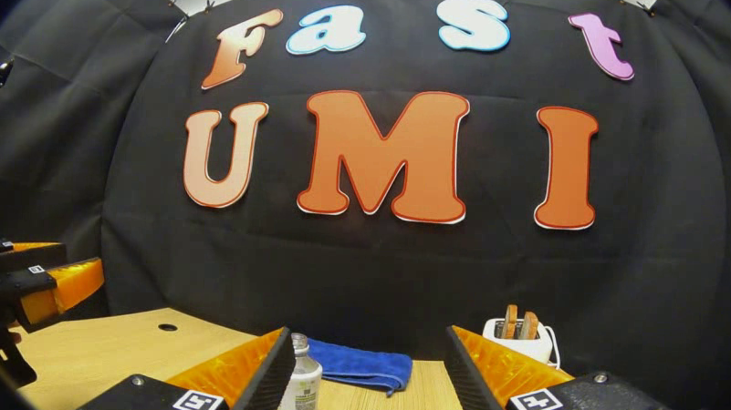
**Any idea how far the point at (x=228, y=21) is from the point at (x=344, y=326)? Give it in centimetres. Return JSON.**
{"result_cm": 111.5}

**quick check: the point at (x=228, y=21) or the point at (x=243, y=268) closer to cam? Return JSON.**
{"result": "point at (x=243, y=268)"}

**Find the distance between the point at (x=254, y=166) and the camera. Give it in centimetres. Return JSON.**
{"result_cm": 60.3}

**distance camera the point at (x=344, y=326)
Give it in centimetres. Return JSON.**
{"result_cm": 55.5}

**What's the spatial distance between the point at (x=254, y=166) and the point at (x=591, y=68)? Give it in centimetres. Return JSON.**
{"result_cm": 85.2}

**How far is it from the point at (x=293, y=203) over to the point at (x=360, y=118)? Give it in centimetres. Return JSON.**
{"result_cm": 23.6}

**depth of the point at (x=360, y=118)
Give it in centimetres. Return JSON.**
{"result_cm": 56.0}

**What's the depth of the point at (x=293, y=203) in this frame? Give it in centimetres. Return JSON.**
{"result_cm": 57.5}

